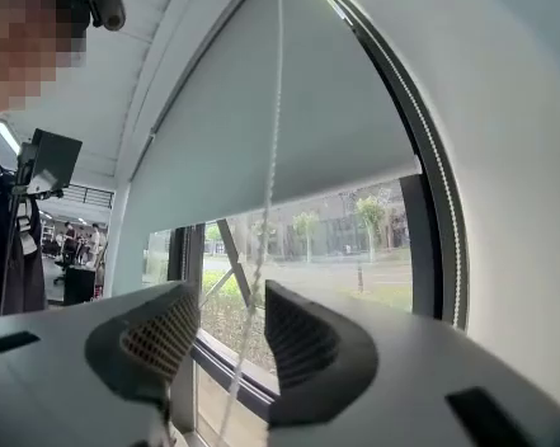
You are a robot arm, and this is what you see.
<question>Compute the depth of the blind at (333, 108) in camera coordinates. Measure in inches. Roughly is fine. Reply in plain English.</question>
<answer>13 in from the camera.</answer>
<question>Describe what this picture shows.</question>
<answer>A gripper with two dark, ridged fingers is in front of a window with a partly lowered roller blind and a hanging bead chain, with greenery outside and a room with people in the background on the left.</answer>
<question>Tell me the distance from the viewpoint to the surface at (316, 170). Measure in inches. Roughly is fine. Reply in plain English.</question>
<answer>Approximately 14 in.</answer>
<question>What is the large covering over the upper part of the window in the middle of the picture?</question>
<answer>a roller blind</answer>
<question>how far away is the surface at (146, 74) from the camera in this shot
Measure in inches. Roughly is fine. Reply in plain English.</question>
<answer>38 in.</answer>
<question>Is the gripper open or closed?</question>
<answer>open</answer>
